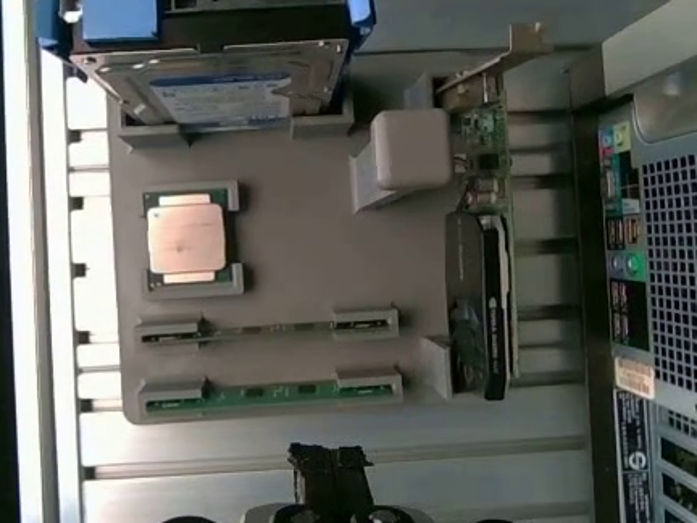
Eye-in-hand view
> How far back from the lens is the surface at (317,349)? [mm] Roughly is fine. Return JSON.
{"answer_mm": 372}
> Nearer to camera: the surface at (212,456), or the surface at (68,50)? Return JSON.
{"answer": "surface at (68,50)"}
> What's the camera's distance to the surface at (52,426)? [mm] Roughly is fine. Return JSON.
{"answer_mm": 370}
> Depth reading at the surface at (649,517)? [mm] Roughly is fine. Return JSON.
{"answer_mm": 388}
> Find the depth of the surface at (438,149). [mm] Roughly is fine. Return JSON.
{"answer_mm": 239}
> What's the depth of the surface at (283,16) in this frame? [mm] Roughly is fine. Return JSON.
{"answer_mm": 221}
